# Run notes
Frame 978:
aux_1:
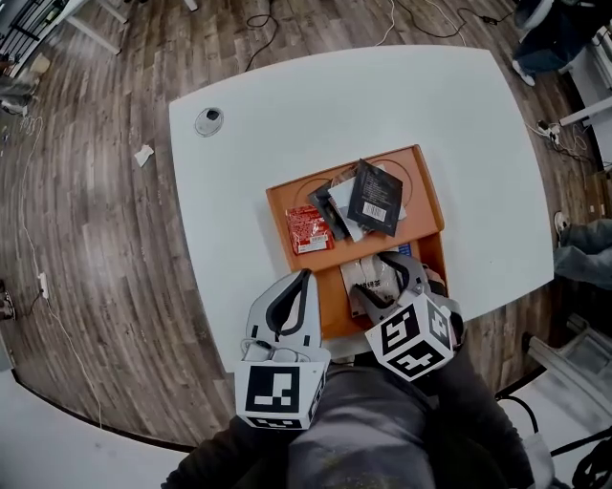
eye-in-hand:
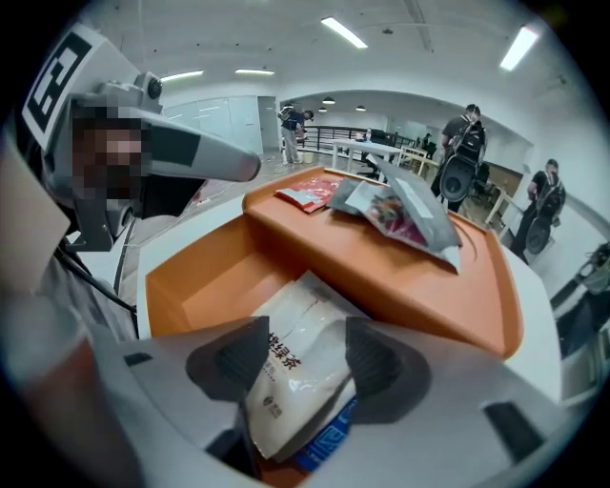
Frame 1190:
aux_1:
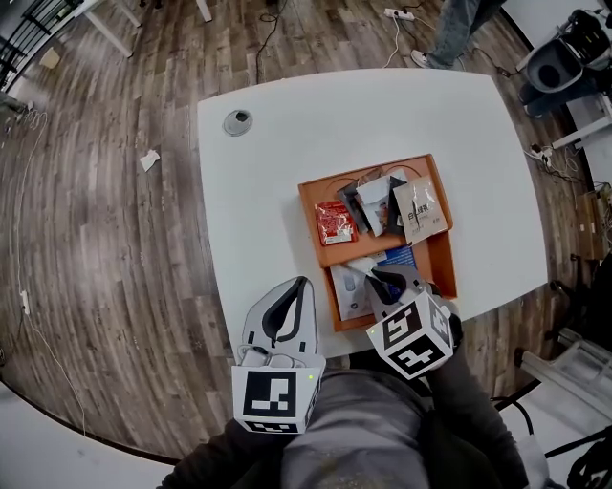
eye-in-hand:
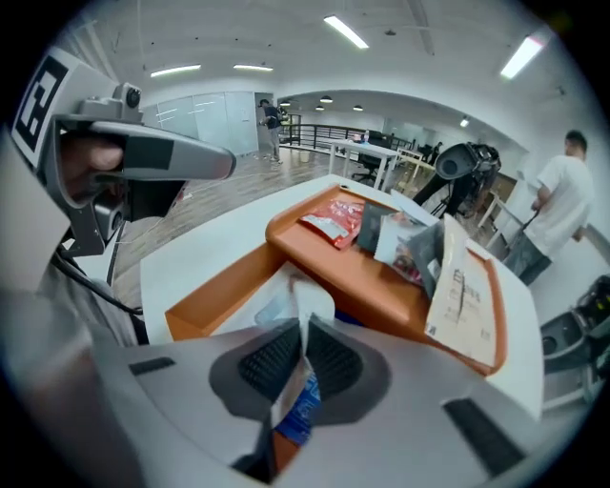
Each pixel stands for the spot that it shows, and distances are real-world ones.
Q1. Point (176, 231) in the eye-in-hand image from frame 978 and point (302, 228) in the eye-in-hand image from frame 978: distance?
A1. I'd say 28.3cm.

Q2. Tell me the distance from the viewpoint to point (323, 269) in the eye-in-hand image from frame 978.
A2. Looks like 10.1cm.

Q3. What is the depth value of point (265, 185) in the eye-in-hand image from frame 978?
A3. 13.9cm or so.

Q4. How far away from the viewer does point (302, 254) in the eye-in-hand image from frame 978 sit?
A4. About 11.2cm from the camera.

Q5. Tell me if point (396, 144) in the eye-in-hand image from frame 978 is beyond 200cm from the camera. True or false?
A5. true

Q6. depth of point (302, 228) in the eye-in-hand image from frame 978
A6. Looks like 10.5cm.

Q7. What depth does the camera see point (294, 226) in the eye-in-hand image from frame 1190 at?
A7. It's about 14.0cm away.

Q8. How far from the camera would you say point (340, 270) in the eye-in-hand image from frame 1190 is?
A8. About 10.6cm.

